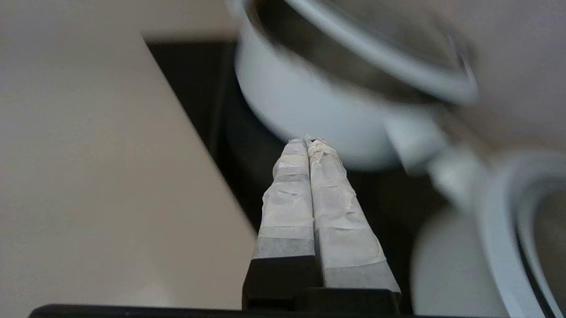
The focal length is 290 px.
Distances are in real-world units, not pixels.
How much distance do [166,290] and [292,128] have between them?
22.2 cm

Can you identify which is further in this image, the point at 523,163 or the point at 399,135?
the point at 399,135

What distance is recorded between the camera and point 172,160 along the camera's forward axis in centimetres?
31.3

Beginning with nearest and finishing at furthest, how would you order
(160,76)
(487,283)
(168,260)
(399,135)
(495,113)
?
1. (487,283)
2. (168,260)
3. (399,135)
4. (160,76)
5. (495,113)

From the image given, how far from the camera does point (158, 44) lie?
44.4cm

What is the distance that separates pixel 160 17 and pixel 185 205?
0.386 m

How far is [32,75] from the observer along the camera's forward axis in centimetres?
33.7

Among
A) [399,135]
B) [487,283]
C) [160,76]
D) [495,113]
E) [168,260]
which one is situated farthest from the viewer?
[495,113]

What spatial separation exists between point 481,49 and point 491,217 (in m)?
0.383

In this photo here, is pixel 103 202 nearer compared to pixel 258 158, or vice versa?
pixel 103 202

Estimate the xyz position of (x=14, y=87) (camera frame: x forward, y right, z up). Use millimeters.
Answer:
(319, -309, 81)

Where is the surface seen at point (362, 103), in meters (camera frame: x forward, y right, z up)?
(0.315, 0.086, 0.062)

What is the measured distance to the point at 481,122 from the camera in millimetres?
498

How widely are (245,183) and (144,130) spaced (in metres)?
0.135

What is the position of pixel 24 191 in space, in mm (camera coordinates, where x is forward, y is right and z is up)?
(251, -234, -29)

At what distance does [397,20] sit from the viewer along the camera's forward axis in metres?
0.481

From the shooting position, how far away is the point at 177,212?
0.277 meters

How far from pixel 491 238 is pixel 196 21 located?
54.3cm

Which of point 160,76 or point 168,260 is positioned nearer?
point 168,260

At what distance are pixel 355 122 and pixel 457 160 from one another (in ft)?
0.370

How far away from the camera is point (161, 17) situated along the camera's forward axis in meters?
0.498

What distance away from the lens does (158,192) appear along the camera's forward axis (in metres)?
0.285

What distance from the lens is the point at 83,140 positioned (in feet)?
0.982
